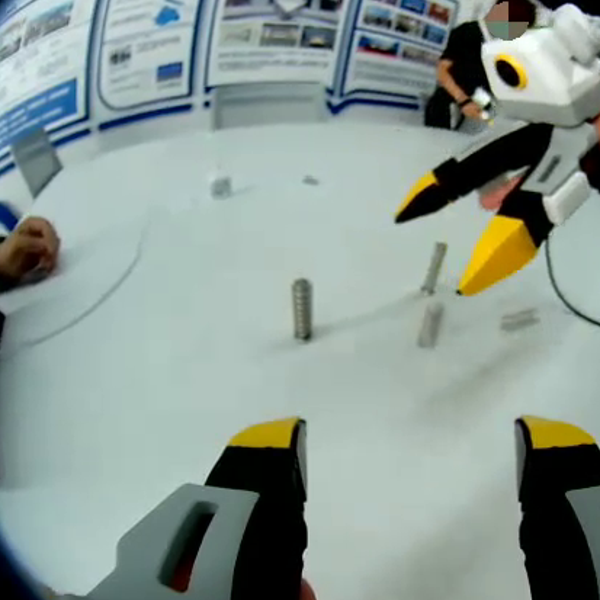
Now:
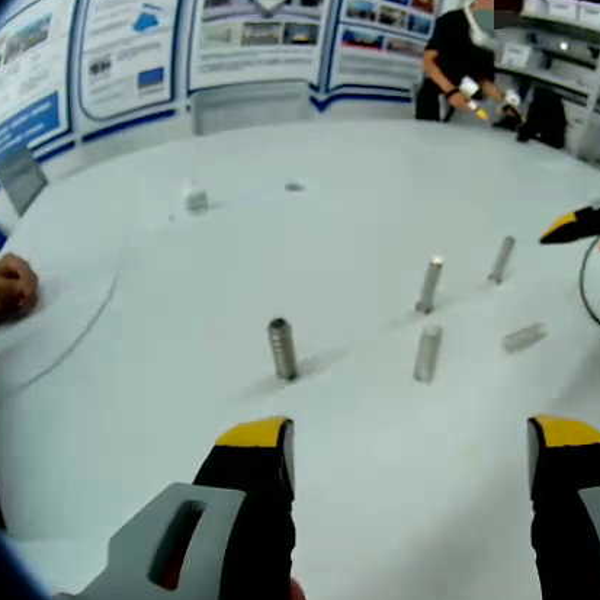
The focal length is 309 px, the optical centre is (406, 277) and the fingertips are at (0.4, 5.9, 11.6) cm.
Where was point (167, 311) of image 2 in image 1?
[190, 279]
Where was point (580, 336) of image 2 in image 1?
[570, 323]
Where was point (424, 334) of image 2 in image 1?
[428, 312]
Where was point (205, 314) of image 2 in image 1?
[227, 282]
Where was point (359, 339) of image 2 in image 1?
[369, 311]
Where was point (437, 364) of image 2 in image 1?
[439, 340]
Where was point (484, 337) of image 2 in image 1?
[483, 316]
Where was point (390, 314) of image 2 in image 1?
[397, 292]
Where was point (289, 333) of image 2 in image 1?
[311, 294]
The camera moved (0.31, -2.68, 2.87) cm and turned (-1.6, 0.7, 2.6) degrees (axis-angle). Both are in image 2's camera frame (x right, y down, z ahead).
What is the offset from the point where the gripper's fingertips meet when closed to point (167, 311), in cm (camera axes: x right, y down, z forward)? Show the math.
In image 1: (190, 279)
Lens distortion: too large to triangulate
Estimated depth ≈ 22.8 cm
Right of the camera ≈ -22.7 cm
Down from the camera ≈ 3.2 cm
Offset = (right, down, depth) − fingertips = (-22.7, 3.2, 22.8) − (0.4, 5.9, 11.6) = (-23.1, -2.7, 11.2) cm
Between the fingers? no
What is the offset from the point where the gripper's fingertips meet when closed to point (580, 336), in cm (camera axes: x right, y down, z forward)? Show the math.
In image 1: (570, 323)
Lens distortion: too large to triangulate
Estimated depth ≈ 30.1 cm
Right of the camera ≈ 19.4 cm
Down from the camera ≈ 6.5 cm
Offset = (right, down, depth) − fingertips = (19.4, 6.5, 30.1) − (0.4, 5.9, 11.6) = (19.0, 0.6, 18.5) cm
Between the fingers? no
